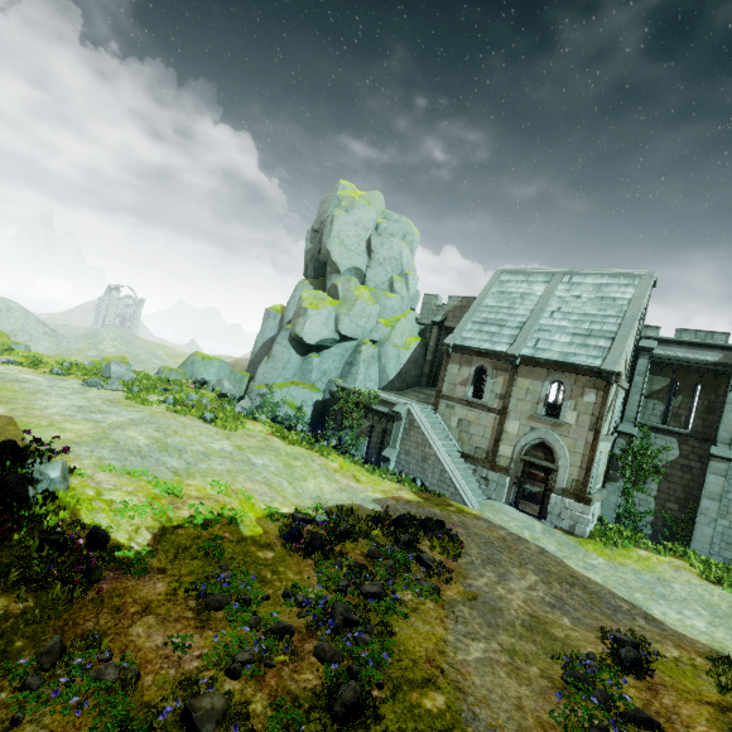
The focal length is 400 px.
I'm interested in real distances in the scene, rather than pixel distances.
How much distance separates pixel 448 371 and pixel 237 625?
18.0 m

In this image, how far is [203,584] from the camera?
838 cm

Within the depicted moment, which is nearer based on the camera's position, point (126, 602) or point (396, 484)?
point (126, 602)

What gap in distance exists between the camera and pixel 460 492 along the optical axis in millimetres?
19321

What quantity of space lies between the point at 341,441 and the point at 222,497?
12981 millimetres

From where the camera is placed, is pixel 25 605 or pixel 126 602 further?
pixel 126 602

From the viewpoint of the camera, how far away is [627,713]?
762 centimetres

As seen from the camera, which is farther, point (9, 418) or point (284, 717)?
point (9, 418)

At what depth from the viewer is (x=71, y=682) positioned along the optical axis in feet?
18.7

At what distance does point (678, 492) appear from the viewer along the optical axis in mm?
19856

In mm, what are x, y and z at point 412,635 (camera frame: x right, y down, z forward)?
(974, 5730, 8737)

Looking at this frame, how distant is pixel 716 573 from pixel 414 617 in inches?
571

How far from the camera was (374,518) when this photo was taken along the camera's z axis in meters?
13.9

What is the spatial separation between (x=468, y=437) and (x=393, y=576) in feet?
40.9

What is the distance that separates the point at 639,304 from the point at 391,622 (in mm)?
19190

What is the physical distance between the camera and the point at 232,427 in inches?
706

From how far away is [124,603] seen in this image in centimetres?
742

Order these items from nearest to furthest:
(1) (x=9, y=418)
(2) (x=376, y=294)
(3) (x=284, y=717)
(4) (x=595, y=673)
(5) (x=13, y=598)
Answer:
1. (3) (x=284, y=717)
2. (5) (x=13, y=598)
3. (4) (x=595, y=673)
4. (1) (x=9, y=418)
5. (2) (x=376, y=294)

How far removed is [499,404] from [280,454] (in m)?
11.5

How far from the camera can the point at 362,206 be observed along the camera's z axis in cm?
3256

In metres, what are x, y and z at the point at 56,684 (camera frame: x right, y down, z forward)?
(-4.30, 4.41, 5.60)

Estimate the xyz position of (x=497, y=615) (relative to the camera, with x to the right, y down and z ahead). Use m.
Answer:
(3.32, 6.27, 10.37)

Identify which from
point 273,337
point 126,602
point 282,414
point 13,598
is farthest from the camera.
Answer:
point 273,337
